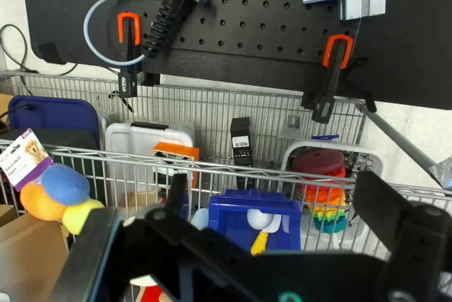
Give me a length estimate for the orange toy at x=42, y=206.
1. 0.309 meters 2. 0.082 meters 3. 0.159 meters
2

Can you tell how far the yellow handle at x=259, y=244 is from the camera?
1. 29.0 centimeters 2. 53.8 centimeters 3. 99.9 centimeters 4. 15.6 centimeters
2

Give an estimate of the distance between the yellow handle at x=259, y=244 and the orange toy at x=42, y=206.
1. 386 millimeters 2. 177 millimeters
1

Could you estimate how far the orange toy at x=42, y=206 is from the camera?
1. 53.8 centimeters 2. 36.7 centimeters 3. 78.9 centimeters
1

